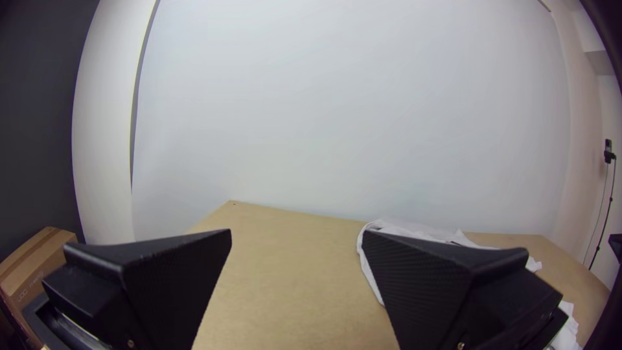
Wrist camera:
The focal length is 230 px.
estimated depth of the t-shirt at [415, 228]: 45cm.
measured depth of the spot at pixel [236, 290]: 26cm.
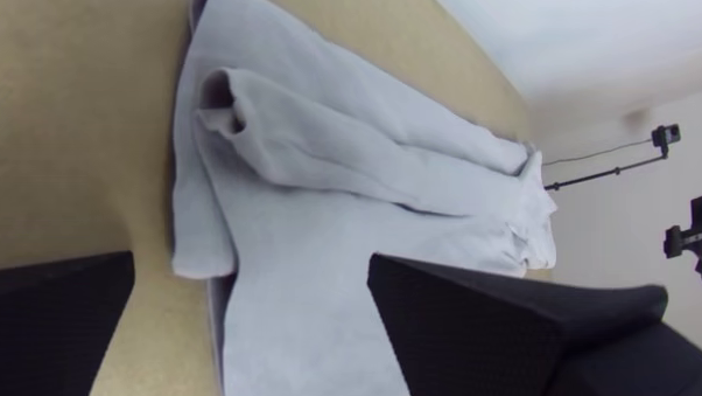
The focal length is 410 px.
estimated depth of the shirt at [311, 224]: 16cm.
measured depth of the spot at pixel [2, 212]: 8cm.
